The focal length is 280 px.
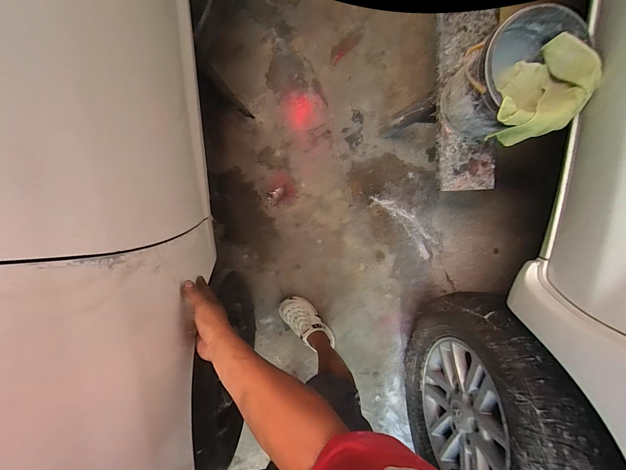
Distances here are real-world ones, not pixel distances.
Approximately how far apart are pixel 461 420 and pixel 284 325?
0.71 metres

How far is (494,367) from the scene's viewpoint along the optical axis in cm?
75.8

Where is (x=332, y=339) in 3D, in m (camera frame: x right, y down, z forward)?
(0.085, 0.456, 1.220)

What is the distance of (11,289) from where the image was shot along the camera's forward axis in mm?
256

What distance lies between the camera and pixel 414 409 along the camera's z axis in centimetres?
114.5

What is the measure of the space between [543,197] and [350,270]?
30.62 inches

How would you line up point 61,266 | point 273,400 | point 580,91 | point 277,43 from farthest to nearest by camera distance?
point 277,43, point 580,91, point 273,400, point 61,266

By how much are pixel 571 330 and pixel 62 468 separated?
0.83 m

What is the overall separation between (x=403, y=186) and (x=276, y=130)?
585 millimetres

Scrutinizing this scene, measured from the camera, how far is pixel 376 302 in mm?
1232

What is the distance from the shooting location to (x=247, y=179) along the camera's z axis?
117.4cm

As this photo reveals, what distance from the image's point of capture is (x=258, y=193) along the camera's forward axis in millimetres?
1185

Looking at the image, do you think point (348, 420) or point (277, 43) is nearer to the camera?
point (348, 420)

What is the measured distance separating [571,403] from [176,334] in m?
0.83

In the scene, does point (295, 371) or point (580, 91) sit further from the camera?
point (295, 371)

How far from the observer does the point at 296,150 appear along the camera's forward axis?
3.824 feet

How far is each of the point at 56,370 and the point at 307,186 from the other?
0.99 metres

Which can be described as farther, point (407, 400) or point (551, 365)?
point (407, 400)

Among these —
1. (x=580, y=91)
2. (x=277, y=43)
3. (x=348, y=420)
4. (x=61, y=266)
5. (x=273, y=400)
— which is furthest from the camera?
(x=277, y=43)

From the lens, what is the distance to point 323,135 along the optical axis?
1.17 meters

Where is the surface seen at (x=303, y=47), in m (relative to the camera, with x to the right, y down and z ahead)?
(-0.038, -0.770, 1.148)

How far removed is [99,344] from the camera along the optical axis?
1.114 ft

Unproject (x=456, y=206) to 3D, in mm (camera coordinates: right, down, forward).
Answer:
(611, -121, 1190)
